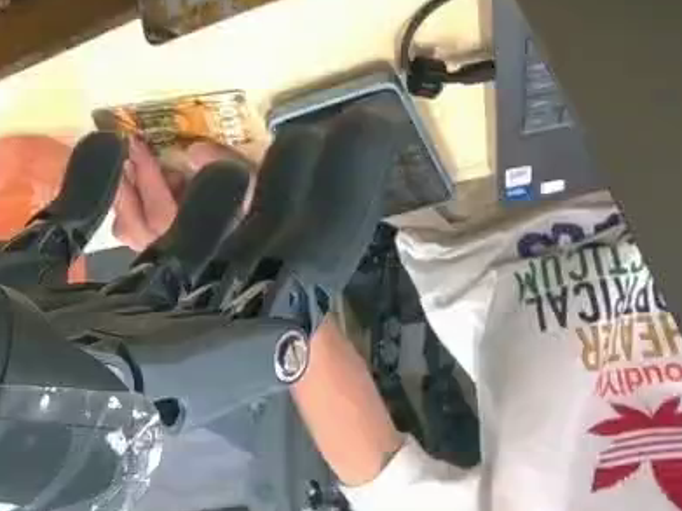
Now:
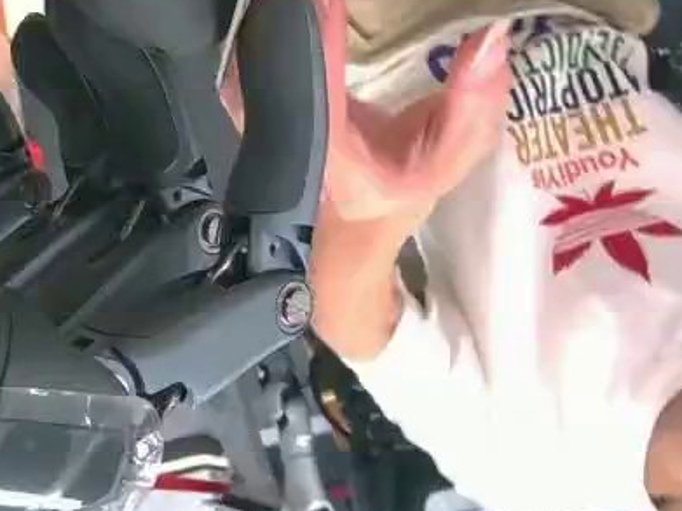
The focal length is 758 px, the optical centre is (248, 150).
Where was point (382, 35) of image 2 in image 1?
[468, 220]
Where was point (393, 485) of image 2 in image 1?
out of view
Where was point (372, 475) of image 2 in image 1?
out of view
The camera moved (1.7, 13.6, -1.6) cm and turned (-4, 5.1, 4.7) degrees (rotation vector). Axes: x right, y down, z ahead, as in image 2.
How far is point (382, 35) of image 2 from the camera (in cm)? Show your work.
Same point in image 1: (468, 220)
Lens distortion: small
Without the rotation = (468, 220) rotated by (4, -5.1, -4.7) degrees = (399, 151)
Parallax in y = 151 − 35 = 116 px
Pixels from centre = 151 − 150 = 1 px
Depth = (focal length × move down − pixels from centre × move ahead) ÷ parallax = (758 × 13.6 − 1 × (-1.6)) ÷ 116 = (10308.8 − (-1.6)) ÷ 116 = 10310.4 ÷ 116 = 88.9 cm
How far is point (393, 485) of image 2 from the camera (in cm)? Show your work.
Same point in image 1: out of view, so can't triangulate
Estimated depth ≈ 177.5 cm
